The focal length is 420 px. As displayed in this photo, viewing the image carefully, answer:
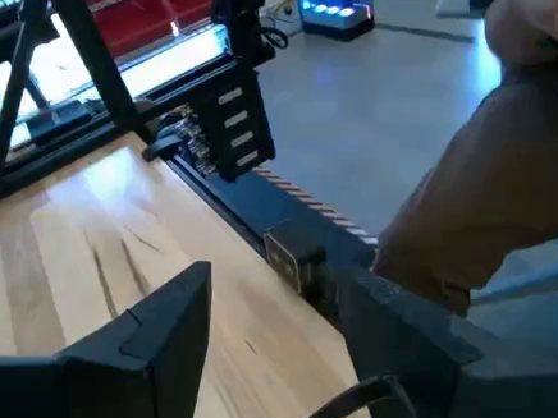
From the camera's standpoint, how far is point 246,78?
0.796 metres

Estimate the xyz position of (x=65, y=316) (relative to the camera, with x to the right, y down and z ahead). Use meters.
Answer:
(-0.213, 0.108, 0.394)

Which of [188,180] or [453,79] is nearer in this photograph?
[188,180]

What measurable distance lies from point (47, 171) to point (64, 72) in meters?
0.167

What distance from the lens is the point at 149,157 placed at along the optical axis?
1.965 ft

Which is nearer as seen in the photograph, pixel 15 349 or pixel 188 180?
pixel 15 349

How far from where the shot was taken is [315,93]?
2.258 metres

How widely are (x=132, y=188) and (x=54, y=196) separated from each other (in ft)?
0.443

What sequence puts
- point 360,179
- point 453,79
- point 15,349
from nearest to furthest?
point 15,349 → point 360,179 → point 453,79

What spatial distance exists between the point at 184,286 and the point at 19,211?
0.599 meters

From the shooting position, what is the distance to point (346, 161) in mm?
1722

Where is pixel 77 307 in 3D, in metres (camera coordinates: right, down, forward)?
(-0.205, 0.100, 0.402)

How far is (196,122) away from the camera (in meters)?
0.776

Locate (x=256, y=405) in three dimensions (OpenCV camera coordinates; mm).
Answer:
(-17, 141, 295)

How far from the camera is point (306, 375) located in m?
0.305

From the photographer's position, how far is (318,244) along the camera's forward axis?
333 mm

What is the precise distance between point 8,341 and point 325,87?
2141mm

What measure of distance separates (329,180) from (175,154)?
1.102 metres

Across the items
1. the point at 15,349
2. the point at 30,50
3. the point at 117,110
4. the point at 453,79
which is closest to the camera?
the point at 15,349

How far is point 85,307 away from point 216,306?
142 millimetres

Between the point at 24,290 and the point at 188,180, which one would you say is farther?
the point at 188,180

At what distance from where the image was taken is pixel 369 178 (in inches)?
63.32

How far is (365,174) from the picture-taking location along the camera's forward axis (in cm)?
162.8
